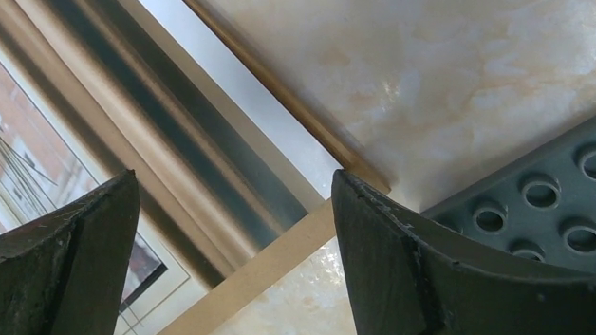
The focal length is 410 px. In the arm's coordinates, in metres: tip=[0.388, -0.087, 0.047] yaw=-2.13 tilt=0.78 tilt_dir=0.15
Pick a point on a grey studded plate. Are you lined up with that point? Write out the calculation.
Grey studded plate: pixel (557, 210)
Going straight down, the gripper lands at: (275, 152)
Error right in the image ≈ 0.097 m
Error up in the image ≈ 0.004 m
Image right, in the arm's axes = (cos(yaw), sin(yaw)) = (cos(-2.13), sin(-2.13)) = (-0.531, -0.848)
Image up, in the arm's axes = (-sin(yaw), cos(yaw)) = (0.848, -0.531)
Move = error right × image right + error up × image up = 0.097 × (-0.531, -0.848) + 0.004 × (0.848, -0.531) = (-0.048, -0.084) m
New position = tip + move = (0.388, -0.087) + (-0.048, -0.084) = (0.340, -0.171) m
Length of the move = √((-0.048)² + (-0.084)²) = 0.097 m
Lined up (within 0.02 m)? 0.097 ≥ 0.02, so no
